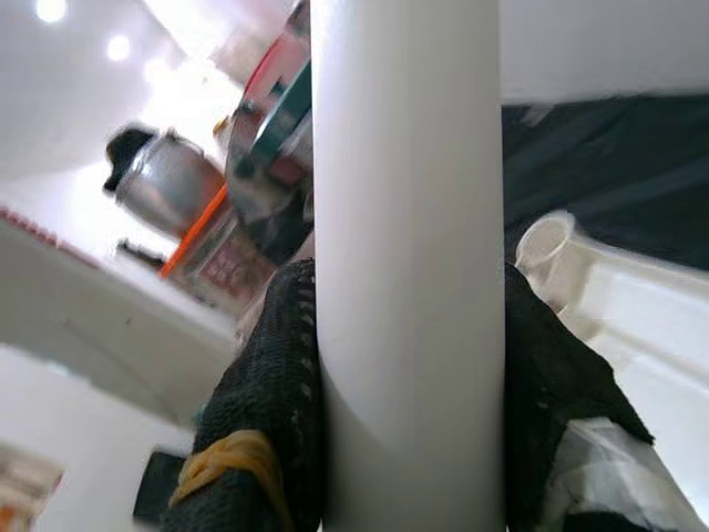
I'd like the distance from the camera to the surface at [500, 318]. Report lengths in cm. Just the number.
6
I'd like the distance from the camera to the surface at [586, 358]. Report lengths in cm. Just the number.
6
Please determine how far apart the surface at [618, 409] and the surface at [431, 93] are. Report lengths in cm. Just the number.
5
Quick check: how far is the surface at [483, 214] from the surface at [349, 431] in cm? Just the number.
4
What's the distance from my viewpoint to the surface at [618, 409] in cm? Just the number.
6
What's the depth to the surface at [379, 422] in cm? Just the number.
6
